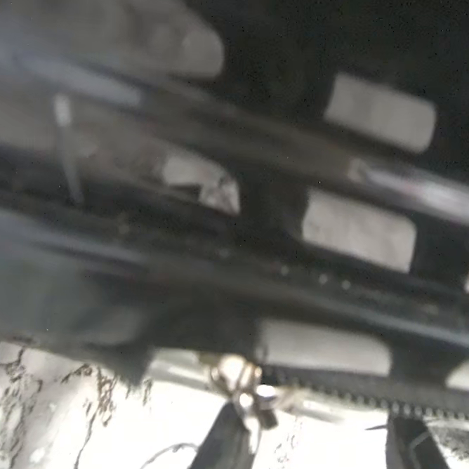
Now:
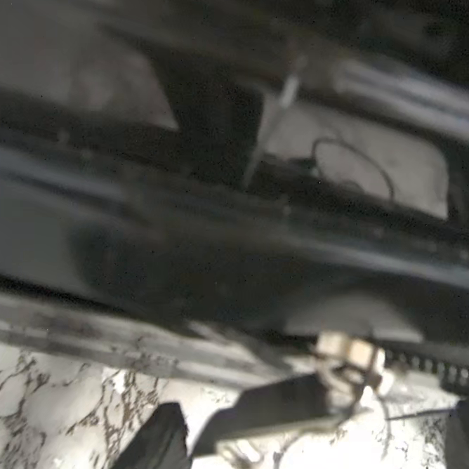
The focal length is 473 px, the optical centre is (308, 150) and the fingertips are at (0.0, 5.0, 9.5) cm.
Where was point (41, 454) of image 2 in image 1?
[37, 399]
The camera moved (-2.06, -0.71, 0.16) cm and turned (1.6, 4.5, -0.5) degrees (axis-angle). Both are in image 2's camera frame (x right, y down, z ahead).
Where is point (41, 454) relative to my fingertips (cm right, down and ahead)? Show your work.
Same point in image 1: (37, 399)
Lens distortion: small
Without the rotation = (37, 399) rotated by (-1.6, -4.5, 0.5) degrees = (-22, 427)
Shift in x = -22 - 41 = -63 px
Pixels from centre = -22 - 308 = -330 px
Depth = (focal length * move right - pixels from centre * move ahead) / shift = (473 * (-2.06) - (-330) * 0.16) / (-63) = (-974.38 - (-52.8)) / (-63) = -921.58 / (-63) = 14.6 cm
Right of the camera ≈ -8.3 cm
Down from the camera ≈ 8.8 cm
Offset = (right, down, depth) - fingertips = (-8.3, 8.8, 14.6) - (0.0, 5.0, 9.5) = (-8.3, 3.8, 5.1) cm
Between the fingers? no
